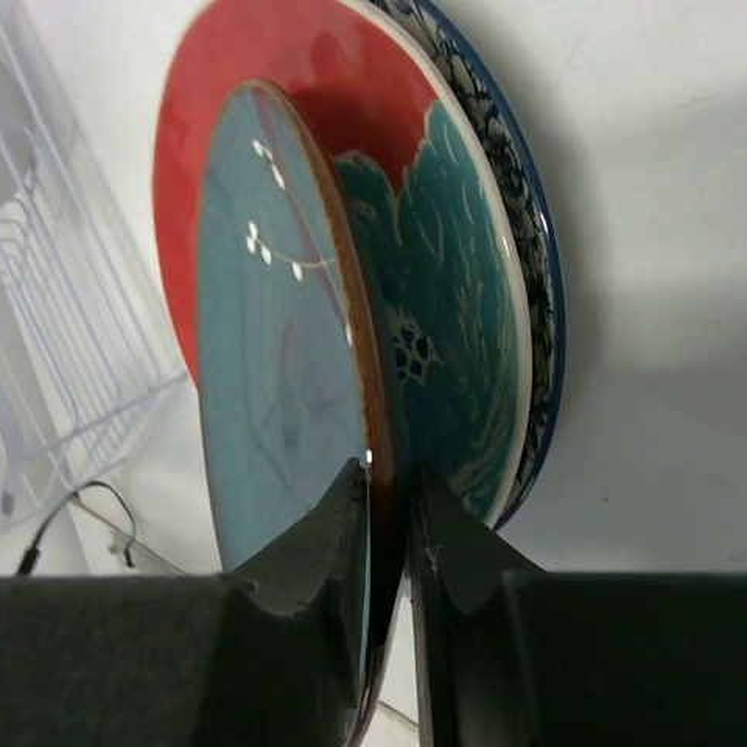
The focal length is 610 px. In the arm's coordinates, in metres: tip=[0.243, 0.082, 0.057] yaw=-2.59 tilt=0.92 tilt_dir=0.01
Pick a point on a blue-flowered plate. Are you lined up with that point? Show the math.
Blue-flowered plate: at (441, 39)
Where the gripper would land if lowered vertically: (484, 423)
Error right in the image ≈ -0.027 m
Error up in the image ≈ 0.098 m
Image right, in the arm's axes = (cos(yaw), sin(yaw)) = (cos(-2.59), sin(-2.59)) = (-0.852, -0.524)
Image up, in the arm's axes = (-sin(yaw), cos(yaw)) = (0.524, -0.852)
Move = error right * image right + error up * image up = -0.027 * (-0.852, -0.524) + 0.098 * (0.524, -0.852) = (0.074, -0.069) m
New position = tip + move = (0.243, 0.082) + (0.074, -0.069) = (0.317, 0.013) m
Length of the move = sqrt(0.074^2 + (-0.069)^2) = 0.101 m
Lined up (within 0.02 m)? 0.101 >= 0.02, so no
